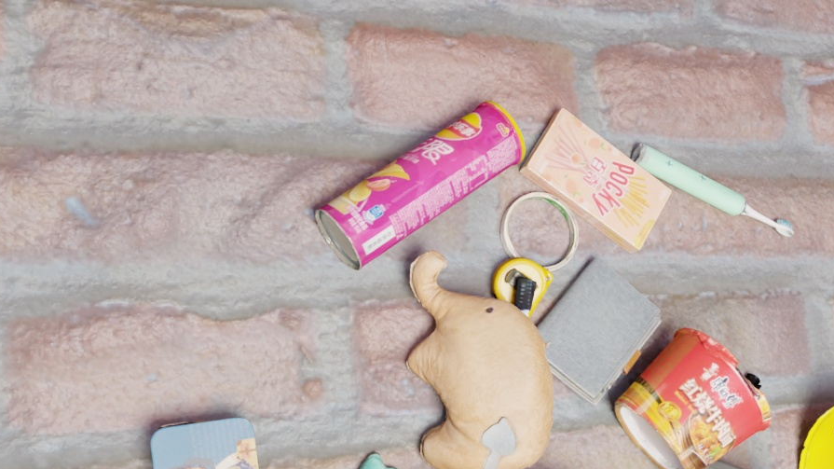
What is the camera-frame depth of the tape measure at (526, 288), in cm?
88.0
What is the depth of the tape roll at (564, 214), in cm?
91.1
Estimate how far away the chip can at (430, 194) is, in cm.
84.0
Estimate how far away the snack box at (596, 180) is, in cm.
93.5
